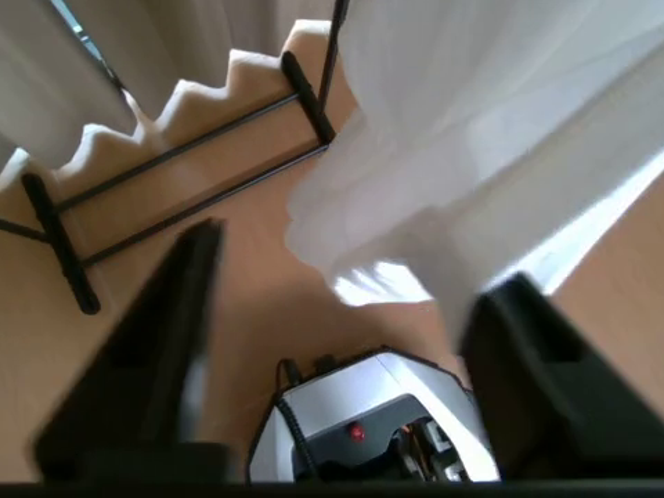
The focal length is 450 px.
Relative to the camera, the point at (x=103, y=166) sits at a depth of 45.2 in.
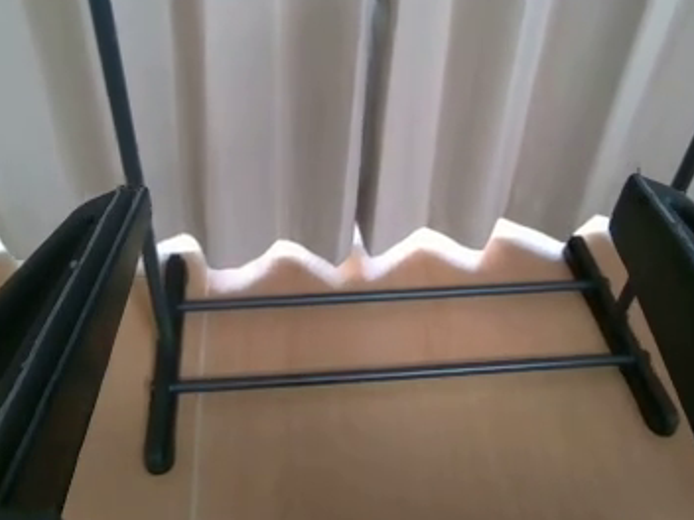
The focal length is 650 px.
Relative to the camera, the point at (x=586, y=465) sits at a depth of 37.2 in.
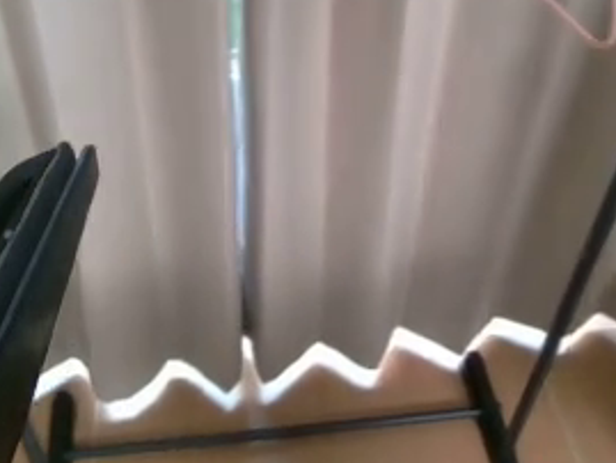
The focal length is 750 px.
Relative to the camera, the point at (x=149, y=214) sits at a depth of 43.3 in.
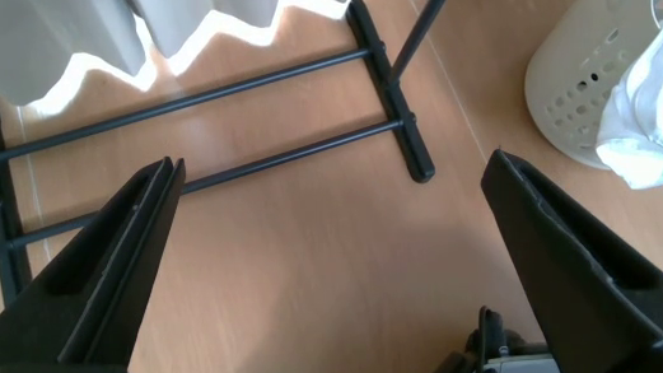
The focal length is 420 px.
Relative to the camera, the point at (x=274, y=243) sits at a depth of 29.5 in.
